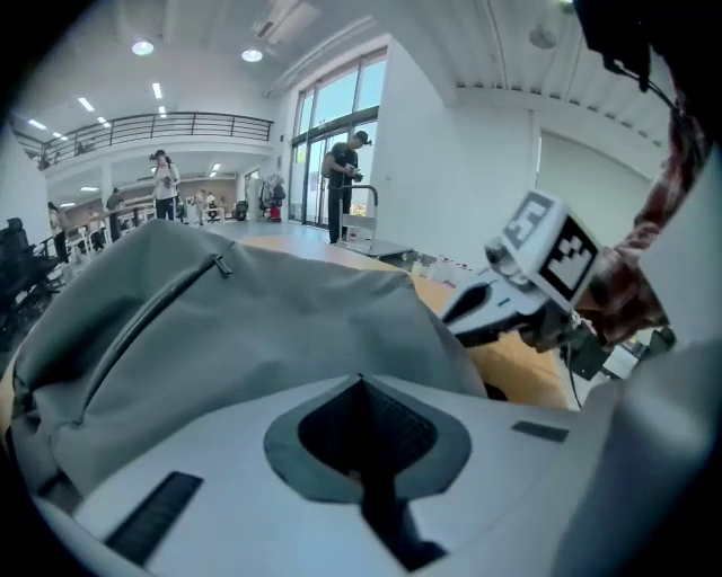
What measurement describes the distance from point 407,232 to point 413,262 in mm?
520

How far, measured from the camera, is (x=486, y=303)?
5.90 inches

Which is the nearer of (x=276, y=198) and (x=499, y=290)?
(x=499, y=290)

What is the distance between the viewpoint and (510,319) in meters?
0.123

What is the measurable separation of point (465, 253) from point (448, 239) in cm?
30.0

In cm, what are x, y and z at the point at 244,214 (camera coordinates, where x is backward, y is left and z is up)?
(-534.2, 426.9, 282.4)

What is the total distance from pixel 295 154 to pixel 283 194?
127.0 cm

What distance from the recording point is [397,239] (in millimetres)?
2683

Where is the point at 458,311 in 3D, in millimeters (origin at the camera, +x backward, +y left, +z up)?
(-189, -122, -26)

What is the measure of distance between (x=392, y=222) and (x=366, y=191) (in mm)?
866

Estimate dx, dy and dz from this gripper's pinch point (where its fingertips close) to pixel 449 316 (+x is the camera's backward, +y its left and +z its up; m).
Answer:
(-0.078, -0.101, 0.022)

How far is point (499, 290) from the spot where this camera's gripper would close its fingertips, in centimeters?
15.0

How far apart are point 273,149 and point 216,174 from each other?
3.160m

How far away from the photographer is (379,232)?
286.6cm

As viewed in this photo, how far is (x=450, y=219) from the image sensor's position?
2.071m

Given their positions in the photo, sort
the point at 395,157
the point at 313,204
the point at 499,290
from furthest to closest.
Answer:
1. the point at 313,204
2. the point at 395,157
3. the point at 499,290

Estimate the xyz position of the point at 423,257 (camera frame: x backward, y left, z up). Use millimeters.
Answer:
(-2402, -962, 484)

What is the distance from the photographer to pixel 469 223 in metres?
1.920

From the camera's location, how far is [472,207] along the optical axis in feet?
6.049

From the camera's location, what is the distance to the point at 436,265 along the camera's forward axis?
2.132 metres

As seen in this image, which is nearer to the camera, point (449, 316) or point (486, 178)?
point (449, 316)

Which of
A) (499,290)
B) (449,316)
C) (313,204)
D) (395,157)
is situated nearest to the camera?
(499,290)

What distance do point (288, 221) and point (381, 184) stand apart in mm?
3519

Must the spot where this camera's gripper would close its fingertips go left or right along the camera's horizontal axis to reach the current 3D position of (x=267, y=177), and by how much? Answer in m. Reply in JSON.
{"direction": "left", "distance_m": 2.866}

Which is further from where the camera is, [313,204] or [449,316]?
[313,204]

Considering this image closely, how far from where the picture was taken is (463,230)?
199.9 centimetres
